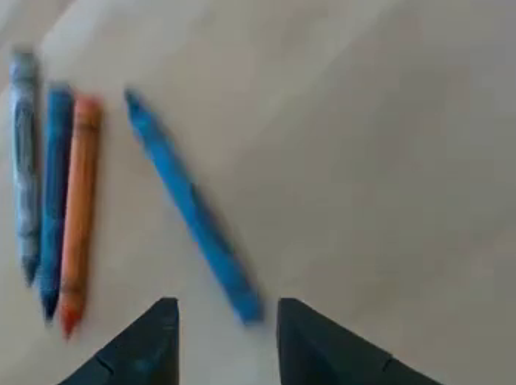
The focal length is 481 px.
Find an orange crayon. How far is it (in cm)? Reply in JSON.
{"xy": [78, 208], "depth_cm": 17.8}
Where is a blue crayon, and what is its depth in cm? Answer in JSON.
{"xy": [55, 192], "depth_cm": 18.1}
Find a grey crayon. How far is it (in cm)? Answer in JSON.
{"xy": [26, 164], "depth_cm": 18.7}
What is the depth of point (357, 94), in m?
0.142
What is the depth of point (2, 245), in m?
0.202
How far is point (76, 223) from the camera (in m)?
0.179
